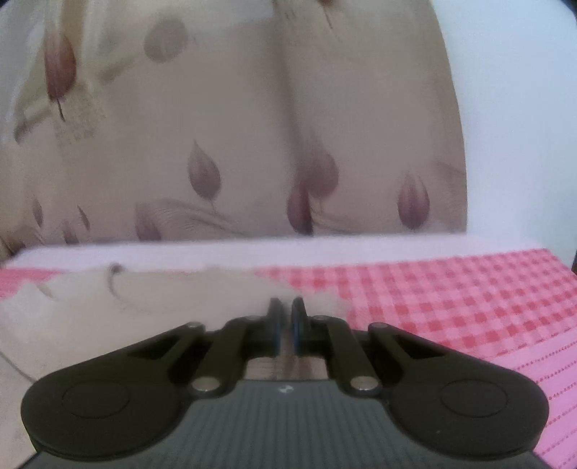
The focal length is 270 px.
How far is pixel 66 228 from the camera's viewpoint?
481 millimetres

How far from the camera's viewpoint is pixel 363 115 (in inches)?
11.72

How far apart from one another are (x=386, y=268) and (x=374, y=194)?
107mm

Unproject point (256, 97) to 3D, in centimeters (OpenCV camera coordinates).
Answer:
(-3.6, -19.6, 33.3)

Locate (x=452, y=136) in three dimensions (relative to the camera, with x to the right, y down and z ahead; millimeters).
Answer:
(239, -145, 303)

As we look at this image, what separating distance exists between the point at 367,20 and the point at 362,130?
0.157 metres

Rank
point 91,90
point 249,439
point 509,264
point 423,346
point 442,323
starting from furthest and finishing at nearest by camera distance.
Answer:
point 91,90 > point 509,264 > point 442,323 > point 423,346 > point 249,439

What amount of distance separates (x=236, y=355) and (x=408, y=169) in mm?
348

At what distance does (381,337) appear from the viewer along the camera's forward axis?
0.077 m

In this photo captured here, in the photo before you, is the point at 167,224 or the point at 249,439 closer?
the point at 249,439

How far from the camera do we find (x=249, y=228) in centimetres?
41.9

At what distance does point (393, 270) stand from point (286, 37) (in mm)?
307

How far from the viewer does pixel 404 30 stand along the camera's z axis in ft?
0.810

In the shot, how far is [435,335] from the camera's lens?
194 mm

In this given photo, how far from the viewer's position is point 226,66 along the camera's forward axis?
0.317 metres

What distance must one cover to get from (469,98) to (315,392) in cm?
42.2

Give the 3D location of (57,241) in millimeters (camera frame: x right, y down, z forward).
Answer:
(-570, 3, 505)

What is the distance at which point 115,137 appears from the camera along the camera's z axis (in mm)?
376

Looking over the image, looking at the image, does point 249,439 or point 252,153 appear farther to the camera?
point 252,153

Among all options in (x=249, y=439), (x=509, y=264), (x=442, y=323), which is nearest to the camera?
(x=249, y=439)

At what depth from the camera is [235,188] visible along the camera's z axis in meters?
0.395

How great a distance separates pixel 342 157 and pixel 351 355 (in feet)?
0.944
